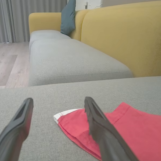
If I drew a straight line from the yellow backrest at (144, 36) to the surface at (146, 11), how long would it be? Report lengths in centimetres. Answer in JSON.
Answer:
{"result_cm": 13.6}
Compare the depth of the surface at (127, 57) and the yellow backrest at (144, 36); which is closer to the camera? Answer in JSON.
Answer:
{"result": "yellow backrest at (144, 36)"}
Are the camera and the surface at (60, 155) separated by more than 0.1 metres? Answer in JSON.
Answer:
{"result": true}
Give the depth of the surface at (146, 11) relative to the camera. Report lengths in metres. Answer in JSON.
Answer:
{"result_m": 0.777}
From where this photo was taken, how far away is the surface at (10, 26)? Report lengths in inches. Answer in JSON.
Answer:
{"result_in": 127.6}
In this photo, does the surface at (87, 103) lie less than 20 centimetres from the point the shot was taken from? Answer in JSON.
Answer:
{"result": true}
